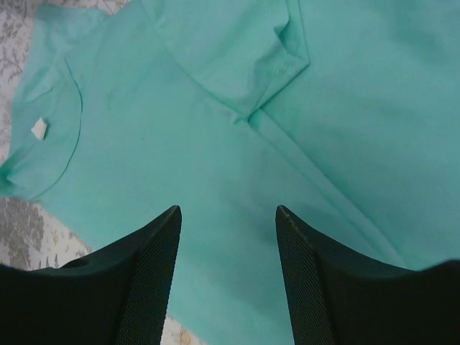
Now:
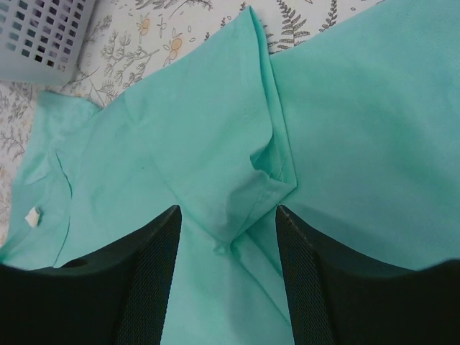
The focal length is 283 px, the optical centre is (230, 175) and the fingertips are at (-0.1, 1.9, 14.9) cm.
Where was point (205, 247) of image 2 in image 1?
[224, 120]
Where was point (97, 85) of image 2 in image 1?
out of view
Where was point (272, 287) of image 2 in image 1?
[287, 151]
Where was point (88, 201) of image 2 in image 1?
[100, 104]
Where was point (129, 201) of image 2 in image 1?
[146, 96]
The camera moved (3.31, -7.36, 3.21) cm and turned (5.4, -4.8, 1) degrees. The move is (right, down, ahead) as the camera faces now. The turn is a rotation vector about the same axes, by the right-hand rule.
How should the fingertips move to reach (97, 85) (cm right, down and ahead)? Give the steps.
In image 1: out of view, so can't triangulate
Depth ≈ 32.3 cm
Right of the camera ≈ -15.3 cm
Down from the camera ≈ -10.4 cm
Offset = (right, down, depth) - fingertips = (-15.3, -10.4, 32.3) - (-0.1, 1.9, 14.9) = (-15.2, -12.3, 17.4) cm
Between the fingers? no
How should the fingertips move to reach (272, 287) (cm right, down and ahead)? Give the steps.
In image 1: (287, 151)
Lens distortion: small
Without the rotation = (287, 151) rotated by (-5.4, 4.8, -1) degrees = (312, 176)
Shift in y = 176 - 287 = -111 px
Pixels from centre = 176 - 175 = 1 px
Depth = (focal length × move down - pixels from centre × move ahead) / shift = (283 × (-7.36) - 1 × 3.21) / (-111) = (-2082.88 - 3.21) / (-111) = -2086.09 / (-111) = 18.8 cm
Right of the camera = (x - centre x) × depth / focal length = (272 - 230) × 18.8 / 283 = 2.8 cm
Down from the camera = (y - centre y) × depth / focal length = (287 - 175) × 18.8 / 283 = 7.4 cm
Offset = (right, down, depth) - fingertips = (2.8, 7.4, 18.8) - (-0.1, 1.9, 14.9) = (2.9, 5.5, 3.9) cm
Between the fingers? no
